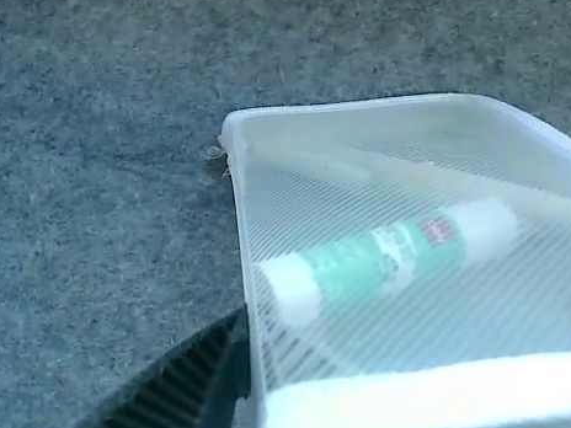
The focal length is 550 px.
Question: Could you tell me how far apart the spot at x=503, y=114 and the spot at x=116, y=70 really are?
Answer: approx. 0.194 m

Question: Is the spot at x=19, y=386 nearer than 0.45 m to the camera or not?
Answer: yes

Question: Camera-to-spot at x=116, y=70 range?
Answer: approx. 0.282 m

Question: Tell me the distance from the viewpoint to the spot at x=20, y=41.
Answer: approx. 0.284 m

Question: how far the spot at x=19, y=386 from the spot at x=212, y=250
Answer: approx. 0.107 m

